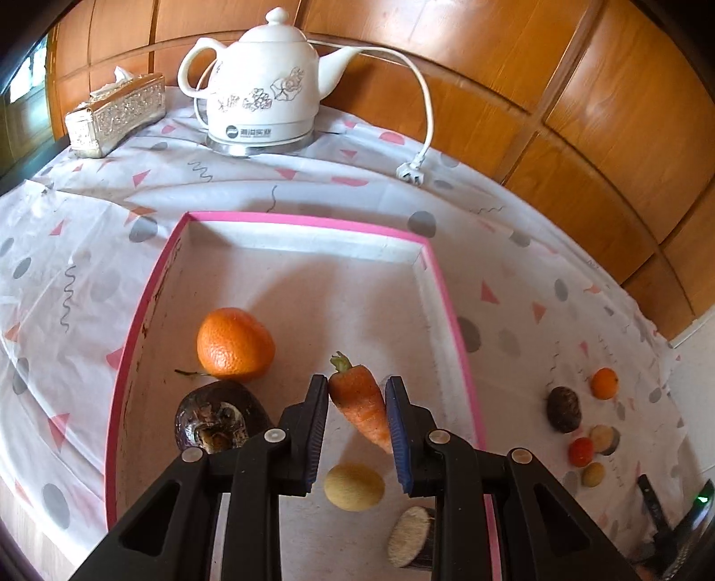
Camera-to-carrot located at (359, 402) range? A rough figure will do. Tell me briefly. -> It's about 11 cm away.
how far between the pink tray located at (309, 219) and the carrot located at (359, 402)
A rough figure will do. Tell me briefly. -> My estimate is 13 cm.
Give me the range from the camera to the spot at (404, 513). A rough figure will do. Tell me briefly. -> Roughly 11 cm from the viewpoint.
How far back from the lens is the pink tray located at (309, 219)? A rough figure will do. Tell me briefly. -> Roughly 18 cm from the viewpoint.
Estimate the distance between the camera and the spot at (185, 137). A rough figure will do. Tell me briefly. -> Estimated at 27 cm.
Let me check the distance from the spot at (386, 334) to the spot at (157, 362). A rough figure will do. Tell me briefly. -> 14 cm or so.
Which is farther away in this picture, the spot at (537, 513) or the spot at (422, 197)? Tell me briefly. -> The farther one is the spot at (422, 197).
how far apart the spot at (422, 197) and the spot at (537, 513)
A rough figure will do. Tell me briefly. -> It's about 27 cm.
